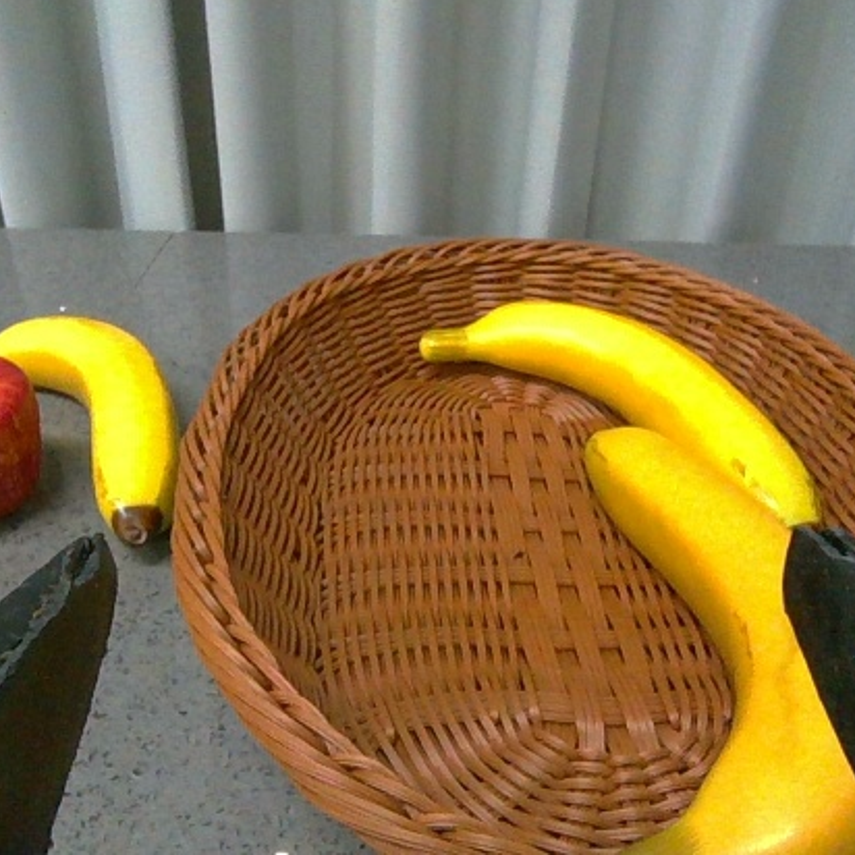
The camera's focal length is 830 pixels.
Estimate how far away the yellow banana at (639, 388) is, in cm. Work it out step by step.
Real span ~ 15.8 cm
Edges: (481, 316), (800, 461)
Span in pixels = sqrt((800 - 481)**2 + (461 - 316)**2) = 350 px
Depth = focal length * real span / span in pixels = 830 * 15.8 / 350 = 37.5 cm
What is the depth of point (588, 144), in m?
0.626
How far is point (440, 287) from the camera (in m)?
0.423
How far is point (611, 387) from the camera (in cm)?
37.5
